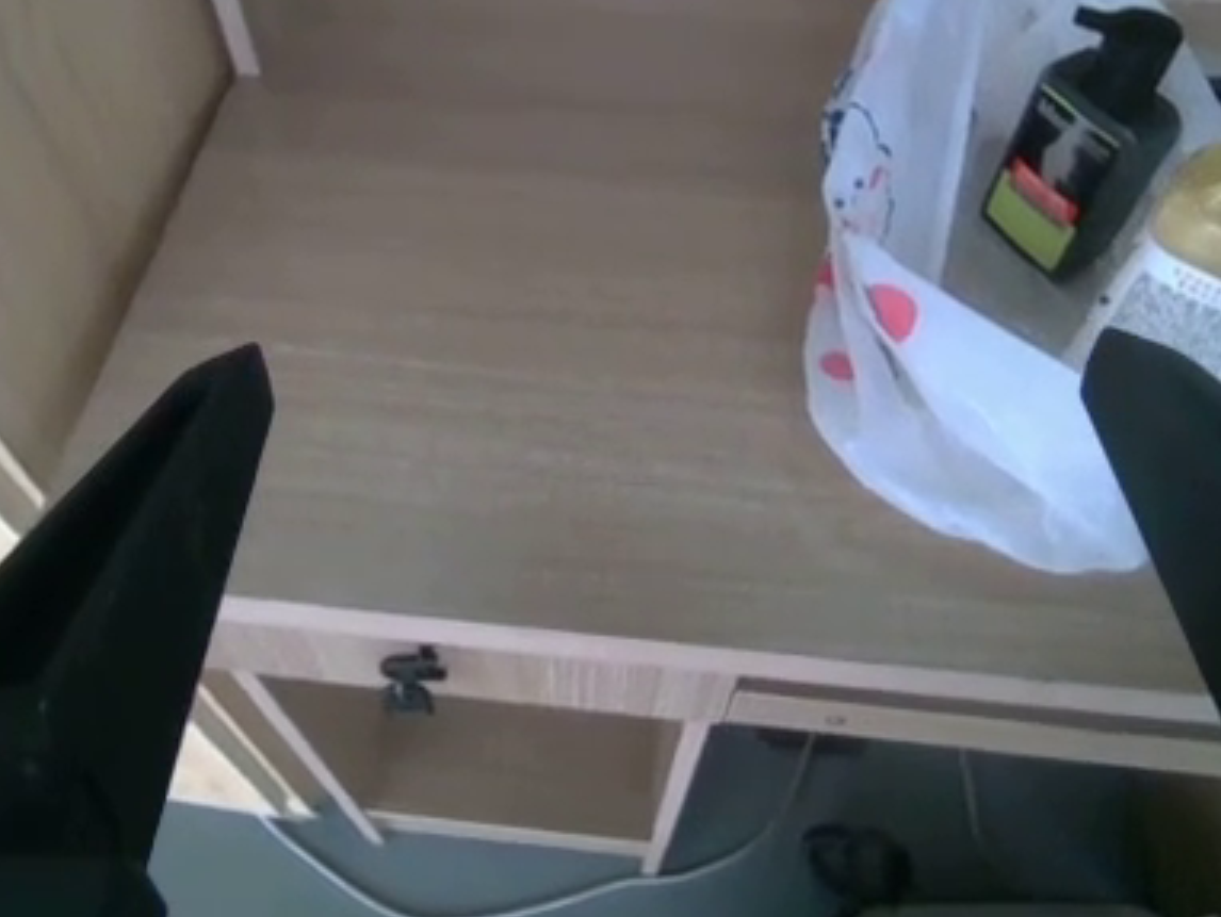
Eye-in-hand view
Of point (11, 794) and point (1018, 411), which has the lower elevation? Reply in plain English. Of point (11, 794) and point (1018, 411), point (1018, 411) is lower.
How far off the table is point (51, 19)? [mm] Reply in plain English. Point (51, 19) is 117 mm above the table.
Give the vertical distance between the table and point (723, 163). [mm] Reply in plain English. Relative to the table, the height of point (723, 163) is 0 mm.
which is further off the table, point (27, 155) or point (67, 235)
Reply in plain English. The one that's higher is point (27, 155).
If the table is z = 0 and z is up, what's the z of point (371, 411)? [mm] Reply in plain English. Point (371, 411) is 0 mm above the table.
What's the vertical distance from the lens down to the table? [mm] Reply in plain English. The lens's height over the table is 406 mm.
